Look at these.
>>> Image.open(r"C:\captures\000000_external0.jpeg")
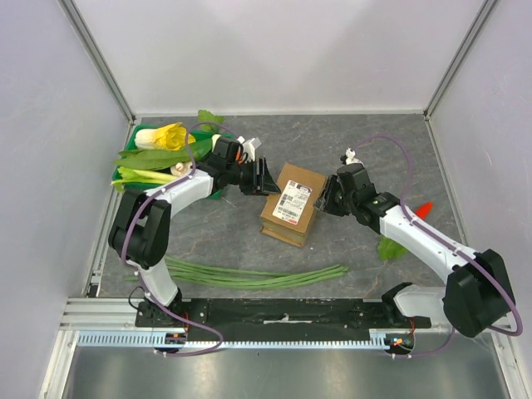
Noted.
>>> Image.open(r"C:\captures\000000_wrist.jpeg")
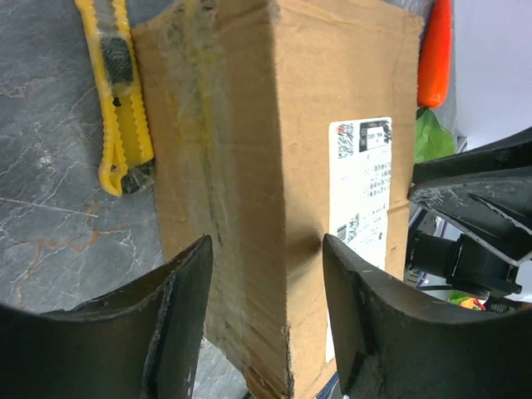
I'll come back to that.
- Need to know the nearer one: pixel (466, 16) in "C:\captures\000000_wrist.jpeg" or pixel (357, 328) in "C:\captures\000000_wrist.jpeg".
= pixel (357, 328) in "C:\captures\000000_wrist.jpeg"
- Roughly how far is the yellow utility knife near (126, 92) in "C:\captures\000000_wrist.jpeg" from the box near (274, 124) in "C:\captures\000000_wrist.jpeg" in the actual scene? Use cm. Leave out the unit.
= 10.6
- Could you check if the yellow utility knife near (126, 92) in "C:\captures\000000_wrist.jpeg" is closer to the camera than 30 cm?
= Yes
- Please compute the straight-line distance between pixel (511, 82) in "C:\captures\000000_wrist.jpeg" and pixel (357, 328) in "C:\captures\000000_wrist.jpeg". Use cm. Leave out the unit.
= 67.9
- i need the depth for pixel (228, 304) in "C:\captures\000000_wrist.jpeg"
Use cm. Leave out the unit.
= 17.7
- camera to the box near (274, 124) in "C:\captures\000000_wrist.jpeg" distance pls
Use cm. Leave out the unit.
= 12.0
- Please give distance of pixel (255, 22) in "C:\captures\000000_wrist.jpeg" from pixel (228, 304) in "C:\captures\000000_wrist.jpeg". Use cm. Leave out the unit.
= 13.6
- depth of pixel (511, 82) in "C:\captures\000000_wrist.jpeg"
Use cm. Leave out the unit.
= 57.3
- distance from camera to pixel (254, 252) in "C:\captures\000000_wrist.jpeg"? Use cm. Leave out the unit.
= 14.7
